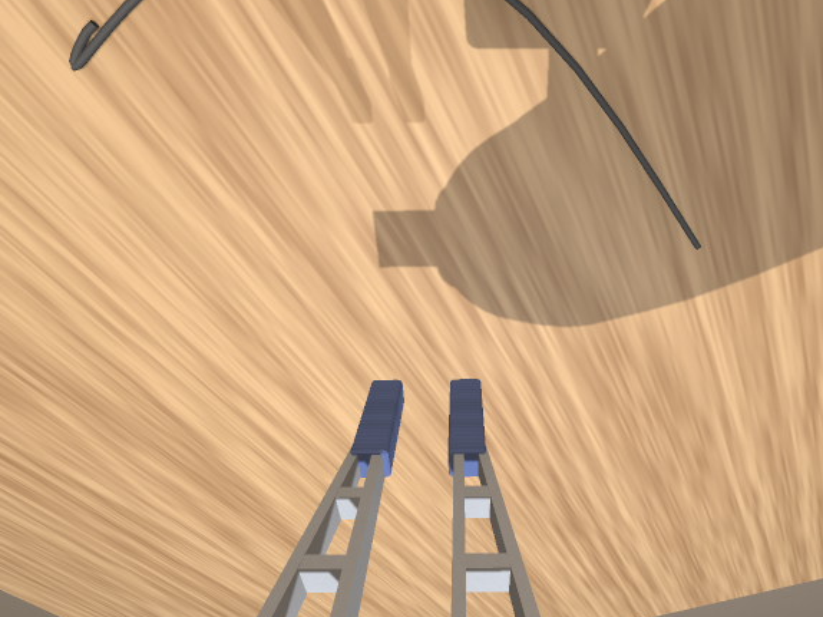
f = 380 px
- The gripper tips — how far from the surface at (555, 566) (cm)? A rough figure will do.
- Roughly 36 centimetres
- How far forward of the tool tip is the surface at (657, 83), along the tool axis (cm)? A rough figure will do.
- Roughly 11 centimetres
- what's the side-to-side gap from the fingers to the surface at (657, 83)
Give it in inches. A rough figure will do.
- Right by 4 inches
